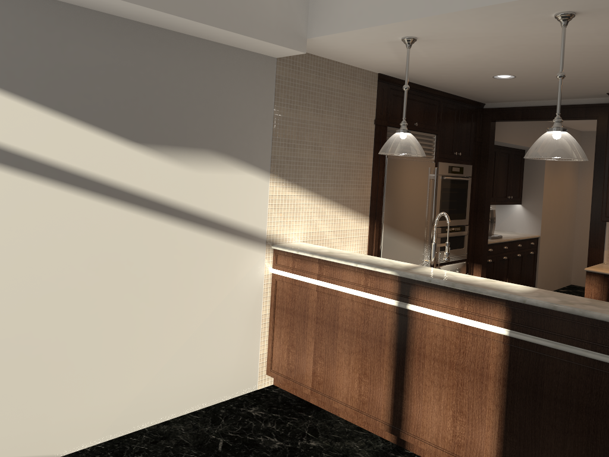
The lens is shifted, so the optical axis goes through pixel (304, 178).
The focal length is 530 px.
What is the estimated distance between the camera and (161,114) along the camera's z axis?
10.7ft

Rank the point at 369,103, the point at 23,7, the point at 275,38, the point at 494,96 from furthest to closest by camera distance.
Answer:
1. the point at 494,96
2. the point at 369,103
3. the point at 275,38
4. the point at 23,7

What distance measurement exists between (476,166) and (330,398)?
3.68 m

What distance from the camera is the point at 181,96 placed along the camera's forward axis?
335cm

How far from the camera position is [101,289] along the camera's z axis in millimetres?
3038

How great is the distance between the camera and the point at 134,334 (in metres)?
3.20

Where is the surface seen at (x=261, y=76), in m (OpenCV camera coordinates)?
(-0.31, -0.74, 3.81)

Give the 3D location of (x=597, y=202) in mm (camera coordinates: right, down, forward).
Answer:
(3031, 240, 5434)

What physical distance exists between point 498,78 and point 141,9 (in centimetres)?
322

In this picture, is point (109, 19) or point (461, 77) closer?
point (109, 19)

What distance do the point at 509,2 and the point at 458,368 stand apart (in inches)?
77.9

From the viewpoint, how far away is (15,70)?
8.69 ft

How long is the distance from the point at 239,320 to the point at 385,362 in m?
1.11

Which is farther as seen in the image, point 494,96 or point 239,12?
point 494,96

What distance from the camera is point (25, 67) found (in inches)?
106

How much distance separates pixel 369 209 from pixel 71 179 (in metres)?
2.70

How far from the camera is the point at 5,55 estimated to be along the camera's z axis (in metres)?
2.62

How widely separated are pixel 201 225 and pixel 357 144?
1725 mm

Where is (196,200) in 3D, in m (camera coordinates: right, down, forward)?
(-0.71, 0.15, 3.47)

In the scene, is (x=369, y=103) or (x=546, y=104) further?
(x=546, y=104)

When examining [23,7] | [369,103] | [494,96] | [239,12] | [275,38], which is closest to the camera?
[23,7]

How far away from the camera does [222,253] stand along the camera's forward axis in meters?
3.65

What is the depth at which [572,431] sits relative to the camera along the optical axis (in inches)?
98.4
